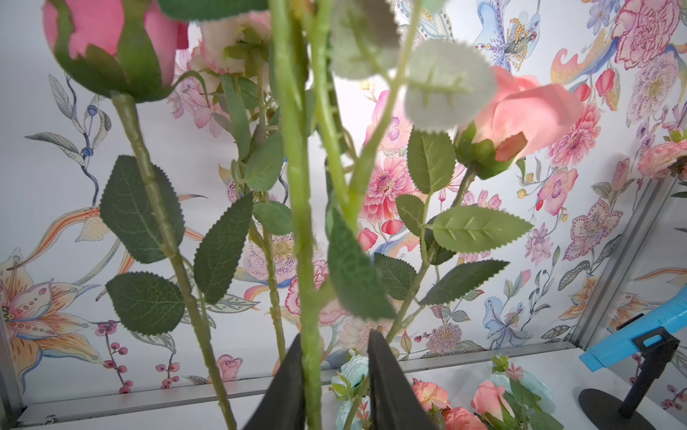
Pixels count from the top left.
The camera's distance to pixel (x=411, y=337) is greater than its distance to pixel (x=106, y=206) by 0.374m.
Between pixel (x=135, y=292) and pixel (x=476, y=402), the one lying at greater depth is pixel (x=476, y=402).
The camera is separated from pixel (x=202, y=158) by 0.311m.
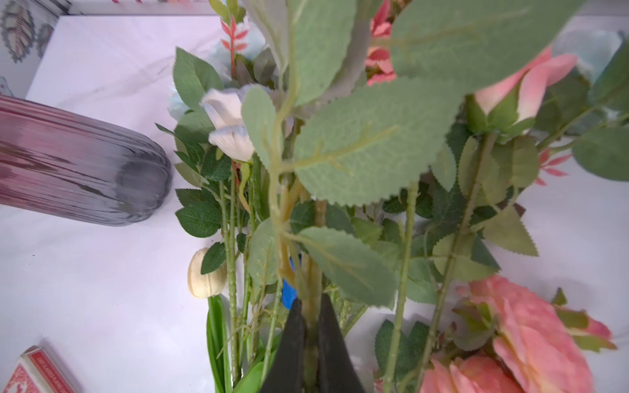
The camera's distance to pixel (x=85, y=93) is greater than its distance to pixel (x=462, y=274) by 0.181m.
Between pixel (x=436, y=300) and pixel (x=158, y=265), the one lying at greater depth is pixel (x=158, y=265).
The camera is separated from pixel (x=223, y=82) by 0.180m.
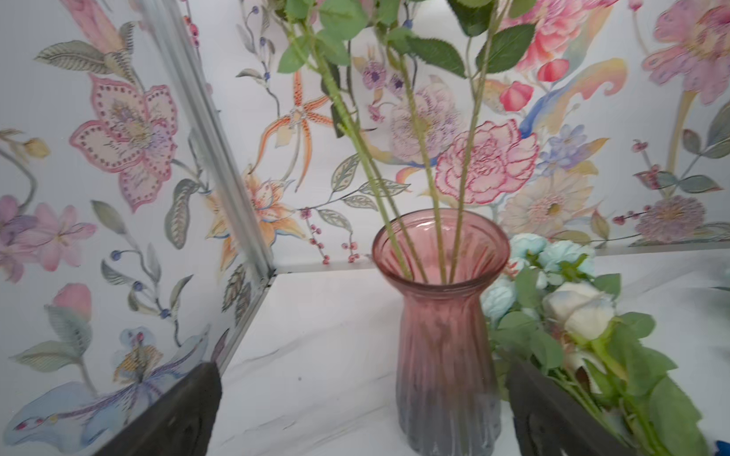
Between pixel (x=135, y=86) and pixel (x=327, y=37), the one lying at greater depth is pixel (x=135, y=86).
The camera is separated from pixel (x=153, y=247) by 0.434m.
